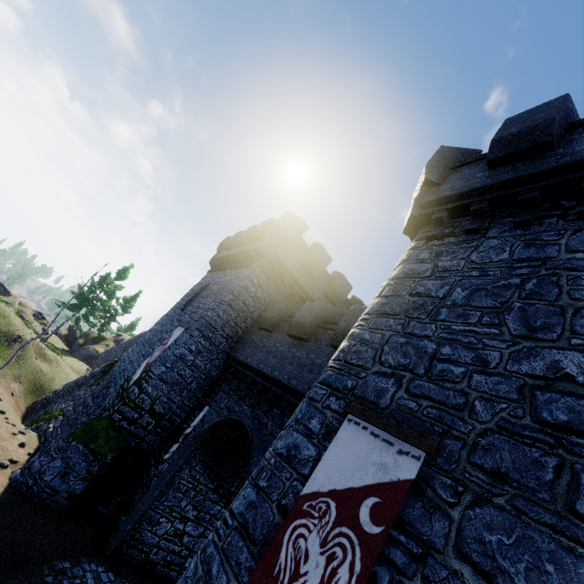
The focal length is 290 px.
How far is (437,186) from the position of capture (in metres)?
8.90

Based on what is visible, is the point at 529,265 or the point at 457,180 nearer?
the point at 529,265

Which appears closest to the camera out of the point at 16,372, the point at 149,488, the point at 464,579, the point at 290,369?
the point at 464,579

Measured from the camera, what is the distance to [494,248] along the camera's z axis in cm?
619

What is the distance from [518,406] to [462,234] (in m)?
4.63

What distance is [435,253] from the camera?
7324mm

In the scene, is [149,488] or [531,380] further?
[149,488]

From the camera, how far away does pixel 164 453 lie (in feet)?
44.4

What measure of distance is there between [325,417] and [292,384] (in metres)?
5.09

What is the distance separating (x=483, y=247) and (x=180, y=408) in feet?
47.9

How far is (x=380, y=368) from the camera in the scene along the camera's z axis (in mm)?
5727

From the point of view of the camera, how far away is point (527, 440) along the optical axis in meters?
3.51

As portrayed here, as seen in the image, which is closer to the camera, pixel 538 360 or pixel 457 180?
pixel 538 360

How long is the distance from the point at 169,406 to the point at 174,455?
7.90ft

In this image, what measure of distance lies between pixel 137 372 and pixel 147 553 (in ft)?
25.3

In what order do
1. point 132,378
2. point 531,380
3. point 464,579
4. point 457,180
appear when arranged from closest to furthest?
point 464,579
point 531,380
point 457,180
point 132,378

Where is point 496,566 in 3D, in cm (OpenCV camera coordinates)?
(206, 276, 294)

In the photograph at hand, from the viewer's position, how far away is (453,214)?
7840 mm

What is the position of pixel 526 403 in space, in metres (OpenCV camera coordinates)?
(3.04, 1.45, 3.80)

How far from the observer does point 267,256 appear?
667 inches

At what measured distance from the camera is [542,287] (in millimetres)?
4848

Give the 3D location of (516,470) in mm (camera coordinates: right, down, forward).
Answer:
(2598, 2061, 3373)

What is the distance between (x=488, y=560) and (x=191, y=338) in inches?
555
